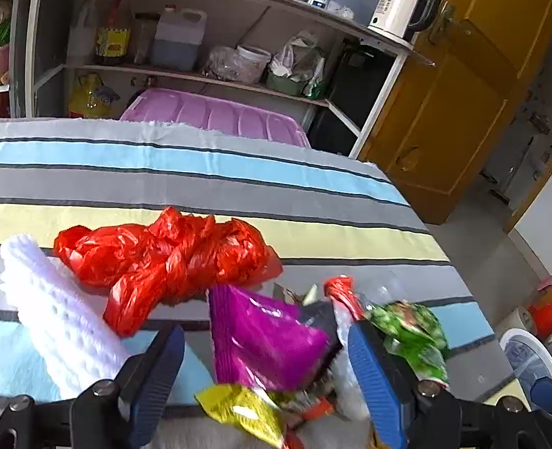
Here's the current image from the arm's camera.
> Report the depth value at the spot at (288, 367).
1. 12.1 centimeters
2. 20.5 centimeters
1
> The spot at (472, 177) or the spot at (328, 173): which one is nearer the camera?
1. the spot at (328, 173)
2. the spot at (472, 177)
1
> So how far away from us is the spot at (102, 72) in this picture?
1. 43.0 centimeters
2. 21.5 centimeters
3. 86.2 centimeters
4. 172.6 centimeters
3
